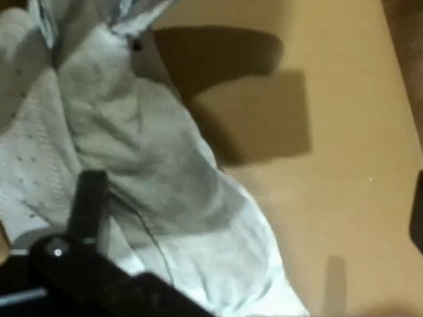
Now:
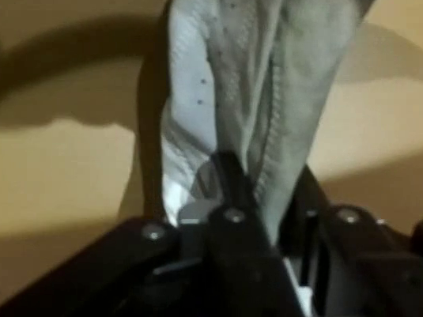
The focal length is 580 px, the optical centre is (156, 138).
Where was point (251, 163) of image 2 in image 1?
moved
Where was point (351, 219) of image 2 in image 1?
on the gripper
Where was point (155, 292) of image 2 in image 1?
on the gripper
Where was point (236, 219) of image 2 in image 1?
on the gripper
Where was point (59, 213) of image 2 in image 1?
out of view
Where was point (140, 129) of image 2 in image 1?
out of view
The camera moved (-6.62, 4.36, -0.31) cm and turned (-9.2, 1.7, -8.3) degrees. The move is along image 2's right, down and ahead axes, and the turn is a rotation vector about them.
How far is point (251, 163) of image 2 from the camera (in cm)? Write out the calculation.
Same point in image 1: it moved, so can't triangulate
Depth ≈ 15.3 cm
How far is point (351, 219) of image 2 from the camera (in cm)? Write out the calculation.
Same point in image 1: it moves with the camera, so can't triangulate
Depth ≈ 12.8 cm
